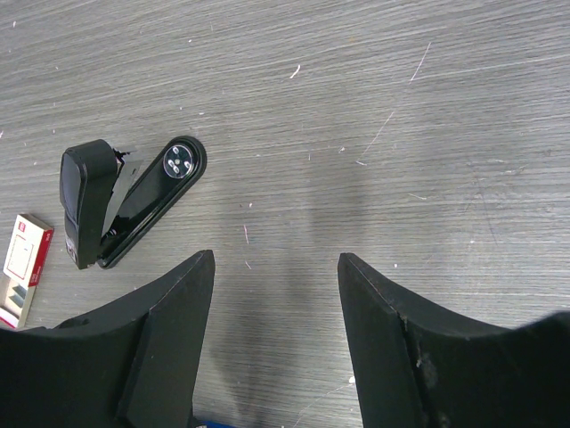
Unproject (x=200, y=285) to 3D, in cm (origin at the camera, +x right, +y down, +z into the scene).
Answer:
(-2.9, 2.5, 12.9)

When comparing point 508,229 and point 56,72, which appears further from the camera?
point 56,72

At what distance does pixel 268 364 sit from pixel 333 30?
0.899 feet

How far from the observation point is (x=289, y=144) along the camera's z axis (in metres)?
0.281

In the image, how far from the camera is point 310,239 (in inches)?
11.03

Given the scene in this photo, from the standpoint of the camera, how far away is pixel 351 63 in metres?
0.262

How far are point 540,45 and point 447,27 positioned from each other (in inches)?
2.30

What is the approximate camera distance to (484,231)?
24.1 centimetres

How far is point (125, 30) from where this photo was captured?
32.3 cm

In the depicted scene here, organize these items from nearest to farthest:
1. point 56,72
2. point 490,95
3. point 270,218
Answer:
point 490,95 < point 270,218 < point 56,72

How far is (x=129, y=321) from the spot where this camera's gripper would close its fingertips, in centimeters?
8.1

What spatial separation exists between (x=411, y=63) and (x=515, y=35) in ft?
0.215

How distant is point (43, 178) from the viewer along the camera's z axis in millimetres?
365

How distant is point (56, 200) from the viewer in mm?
361

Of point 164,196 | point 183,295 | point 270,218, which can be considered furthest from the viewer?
point 164,196

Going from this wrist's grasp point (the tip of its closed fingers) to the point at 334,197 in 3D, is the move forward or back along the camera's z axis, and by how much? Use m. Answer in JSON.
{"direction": "forward", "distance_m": 0.123}

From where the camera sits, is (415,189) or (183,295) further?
(415,189)

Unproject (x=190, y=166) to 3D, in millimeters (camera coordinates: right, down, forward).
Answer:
(-77, -44, 299)

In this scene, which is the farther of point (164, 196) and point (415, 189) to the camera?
point (164, 196)

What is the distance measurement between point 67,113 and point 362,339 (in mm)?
370

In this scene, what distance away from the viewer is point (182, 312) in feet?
0.340

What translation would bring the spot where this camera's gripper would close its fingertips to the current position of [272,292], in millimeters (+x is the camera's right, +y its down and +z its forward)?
(-5, 45, 143)

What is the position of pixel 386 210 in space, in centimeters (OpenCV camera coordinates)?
(7.9, -0.5, 26.1)

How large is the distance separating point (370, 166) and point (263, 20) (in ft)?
0.483

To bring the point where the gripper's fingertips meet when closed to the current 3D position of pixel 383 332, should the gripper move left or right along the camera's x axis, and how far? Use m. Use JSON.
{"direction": "right", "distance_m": 0.028}

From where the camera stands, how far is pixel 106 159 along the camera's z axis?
226 millimetres

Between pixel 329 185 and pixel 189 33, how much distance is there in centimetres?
18.1
